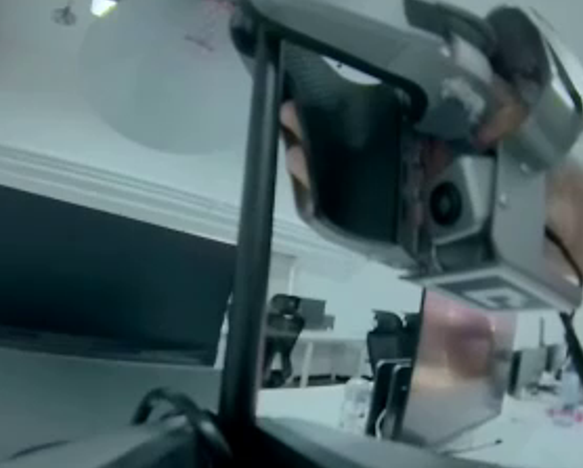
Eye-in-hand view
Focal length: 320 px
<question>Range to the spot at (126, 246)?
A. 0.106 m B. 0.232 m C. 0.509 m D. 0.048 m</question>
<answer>C.</answer>
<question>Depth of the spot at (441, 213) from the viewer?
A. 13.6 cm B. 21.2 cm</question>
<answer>A.</answer>
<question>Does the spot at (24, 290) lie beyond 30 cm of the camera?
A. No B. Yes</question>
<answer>B.</answer>
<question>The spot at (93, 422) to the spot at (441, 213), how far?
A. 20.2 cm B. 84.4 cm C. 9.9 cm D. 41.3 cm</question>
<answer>D.</answer>
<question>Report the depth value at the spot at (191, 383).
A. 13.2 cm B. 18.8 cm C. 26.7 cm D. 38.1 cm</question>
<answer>D.</answer>
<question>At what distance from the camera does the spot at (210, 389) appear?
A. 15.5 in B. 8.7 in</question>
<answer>A.</answer>
